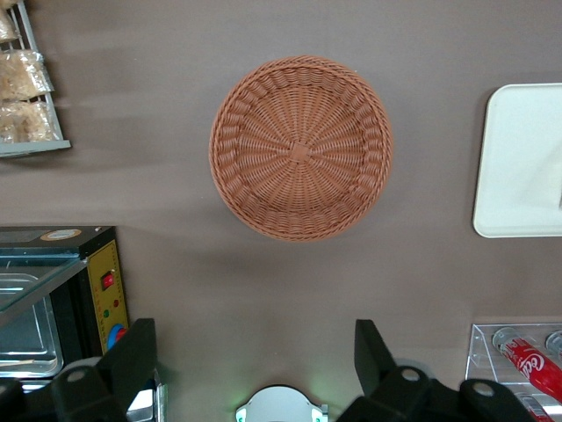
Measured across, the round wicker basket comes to 28.8 centimeters.
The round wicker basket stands 5.9 centimeters high.
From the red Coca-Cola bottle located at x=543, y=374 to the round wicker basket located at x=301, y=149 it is 56.8 centimeters.
